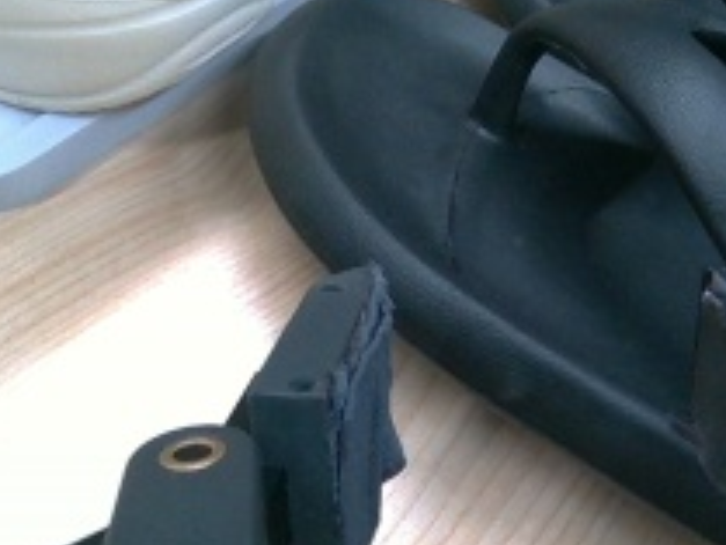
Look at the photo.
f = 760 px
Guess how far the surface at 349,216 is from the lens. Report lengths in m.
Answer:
0.170 m
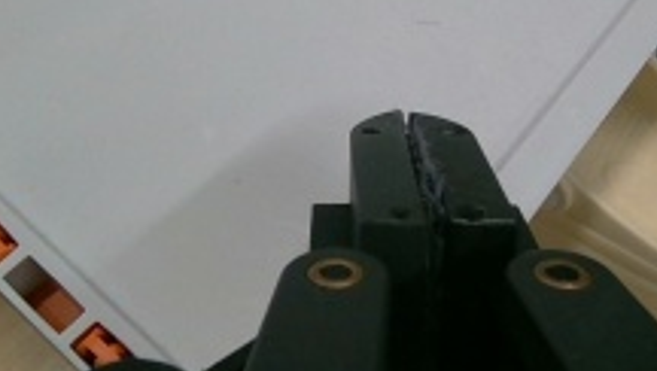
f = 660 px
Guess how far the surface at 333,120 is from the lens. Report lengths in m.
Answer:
0.119 m
